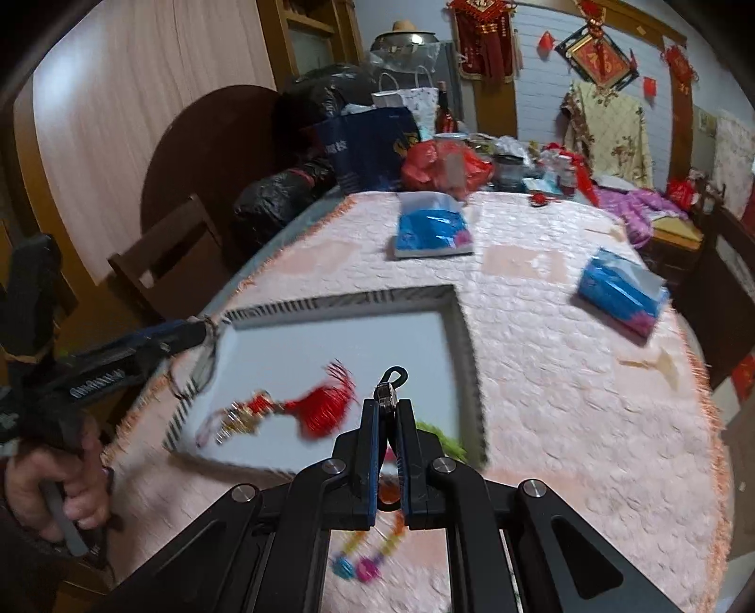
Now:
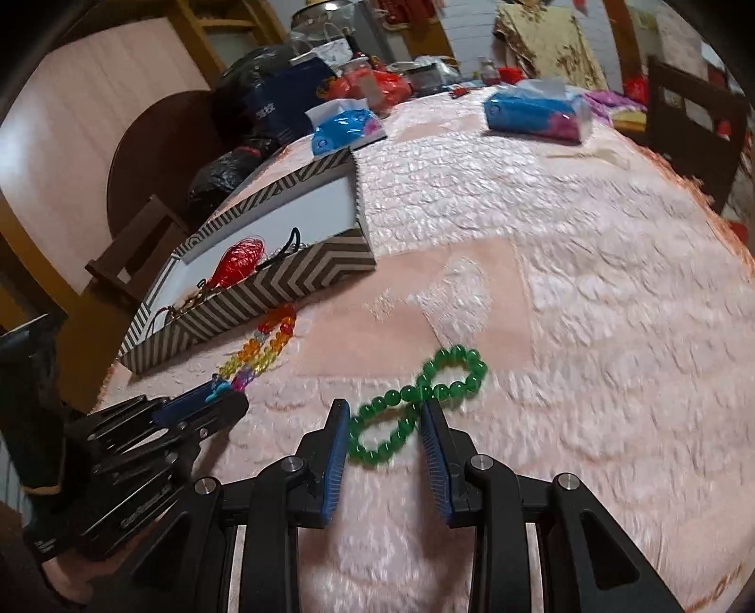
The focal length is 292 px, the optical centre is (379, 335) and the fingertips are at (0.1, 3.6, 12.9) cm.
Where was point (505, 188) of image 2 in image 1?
[585, 407]
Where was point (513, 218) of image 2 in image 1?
[586, 453]
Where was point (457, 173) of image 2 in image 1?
[548, 367]
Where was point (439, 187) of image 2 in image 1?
[532, 384]
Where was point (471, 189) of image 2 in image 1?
[559, 398]
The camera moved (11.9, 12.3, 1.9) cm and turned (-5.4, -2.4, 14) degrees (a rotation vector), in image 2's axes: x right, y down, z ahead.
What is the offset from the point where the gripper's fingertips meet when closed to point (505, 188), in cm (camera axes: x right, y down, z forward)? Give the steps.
In image 1: (585, 407)
Lens distortion: too large to triangulate
Depth by eye ≈ 20.9 cm
Right of the camera ≈ 10.7 cm
Down from the camera ≈ -12.5 cm
Offset = (right, down, depth) - fingertips = (10.7, -12.5, 20.9) - (0.1, 3.6, 12.9) = (10.6, -16.1, 8.0) cm
Between the fingers? no
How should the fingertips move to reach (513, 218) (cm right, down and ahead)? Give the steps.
In image 1: (586, 453)
Lens distortion: too large to triangulate
Depth by eye ≈ 18.3 cm
Right of the camera ≈ 9.7 cm
Down from the camera ≈ -8.5 cm
Offset = (right, down, depth) - fingertips = (9.7, -8.5, 18.3) - (0.1, 3.6, 12.9) = (9.6, -12.1, 5.4) cm
Between the fingers? no
